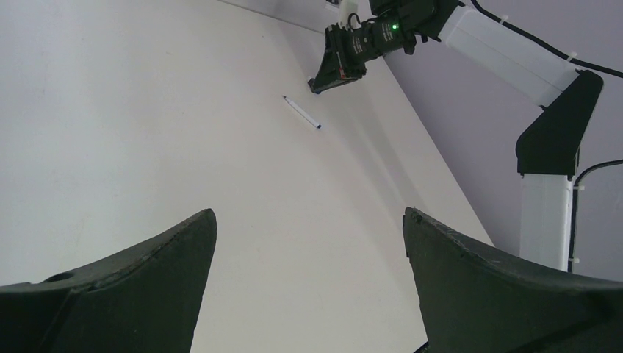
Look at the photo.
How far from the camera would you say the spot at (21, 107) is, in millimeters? 321 millimetres.
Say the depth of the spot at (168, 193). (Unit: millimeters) 364 millimetres.
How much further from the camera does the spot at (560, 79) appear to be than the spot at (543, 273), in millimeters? 310 millimetres.
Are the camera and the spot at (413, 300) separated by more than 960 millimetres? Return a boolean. False
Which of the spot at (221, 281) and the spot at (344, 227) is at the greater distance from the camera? The spot at (344, 227).
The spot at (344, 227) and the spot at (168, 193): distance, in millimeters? 263 millimetres.
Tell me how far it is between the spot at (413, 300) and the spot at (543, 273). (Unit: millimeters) 474 millimetres.
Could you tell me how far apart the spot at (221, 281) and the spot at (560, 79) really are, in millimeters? 471 millimetres.
